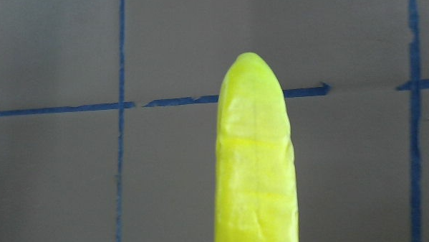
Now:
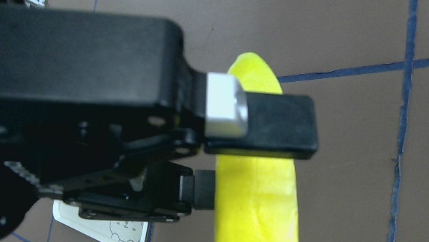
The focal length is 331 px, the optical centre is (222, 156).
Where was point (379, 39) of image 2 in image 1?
[105, 84]
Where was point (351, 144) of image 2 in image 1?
[93, 165]
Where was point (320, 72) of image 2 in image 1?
[72, 107]
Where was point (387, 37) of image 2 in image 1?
[109, 82]
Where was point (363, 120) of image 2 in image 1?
[99, 146]
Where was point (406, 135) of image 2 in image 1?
[122, 158]
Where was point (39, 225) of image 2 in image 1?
out of view
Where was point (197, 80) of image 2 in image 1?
moved
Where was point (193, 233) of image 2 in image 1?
out of view
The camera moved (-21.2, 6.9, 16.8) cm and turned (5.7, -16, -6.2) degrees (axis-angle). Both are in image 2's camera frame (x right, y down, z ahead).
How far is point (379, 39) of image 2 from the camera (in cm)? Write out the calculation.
Match in image 1: (105, 84)
Lens distortion: small
With the camera's turn undone = (105, 84) rotated by (-5.7, 16, 6.2) degrees = (209, 114)
Shift in x = 209 − 379 = -170 px
Pixels from centre = 209 − 222 = -13 px
Depth = (focal length × move right − pixels from centre × move ahead) ÷ shift = (331 × (-21.2) − (-13) × 16.8) ÷ (-170) = (-7017.2 − (-218.4)) ÷ (-170) = -6798.8 ÷ (-170) = 40.0 cm
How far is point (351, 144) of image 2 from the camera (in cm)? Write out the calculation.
Match in image 1: (93, 165)
Lens distortion: small
With the camera's turn undone = (93, 165) rotated by (-5.7, 16, 6.2) degrees = (189, 188)
Shift in x = 189 − 351 = -162 px
Pixels from centre = 189 − 222 = -33 px
Depth = (focal length × move right − pixels from centre × move ahead) ÷ shift = (331 × (-21.2) − (-33) × 16.8) ÷ (-162) = (-7017.2 − (-554.4)) ÷ (-162) = -6462.8 ÷ (-162) = 39.9 cm
